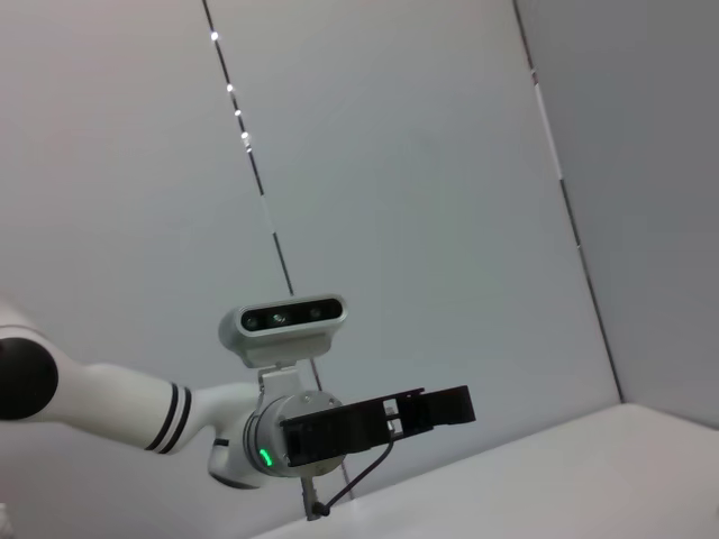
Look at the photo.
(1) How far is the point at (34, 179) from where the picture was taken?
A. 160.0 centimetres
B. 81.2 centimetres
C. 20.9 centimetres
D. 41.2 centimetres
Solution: B
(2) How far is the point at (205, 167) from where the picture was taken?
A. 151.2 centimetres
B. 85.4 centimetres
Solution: B
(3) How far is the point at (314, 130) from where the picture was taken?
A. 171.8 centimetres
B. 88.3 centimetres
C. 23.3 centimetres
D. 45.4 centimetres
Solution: B
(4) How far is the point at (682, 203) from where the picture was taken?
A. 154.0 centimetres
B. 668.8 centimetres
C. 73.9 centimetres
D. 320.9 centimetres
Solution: C
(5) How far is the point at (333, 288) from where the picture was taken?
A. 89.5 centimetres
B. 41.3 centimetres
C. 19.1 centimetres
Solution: A
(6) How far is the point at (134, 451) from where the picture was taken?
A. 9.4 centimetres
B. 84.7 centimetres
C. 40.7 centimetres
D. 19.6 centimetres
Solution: B
